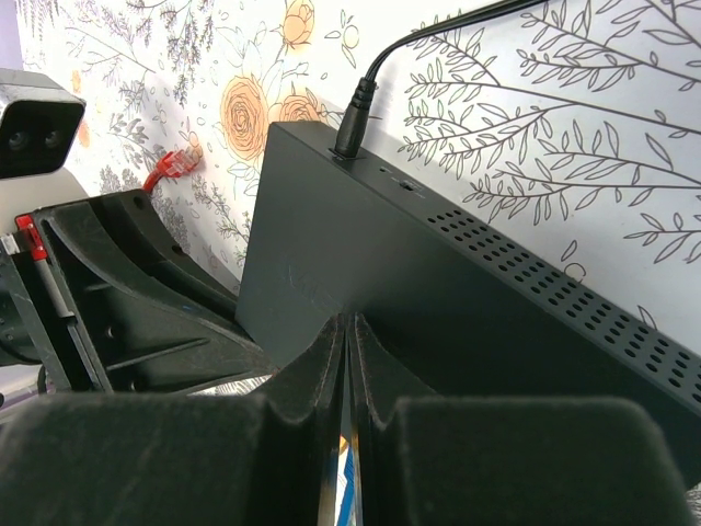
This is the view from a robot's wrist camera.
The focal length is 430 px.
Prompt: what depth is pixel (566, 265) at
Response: 12.3 cm.

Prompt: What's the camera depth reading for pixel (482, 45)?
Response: 12.4 cm.

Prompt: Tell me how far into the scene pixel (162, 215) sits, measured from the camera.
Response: 29.5 cm.

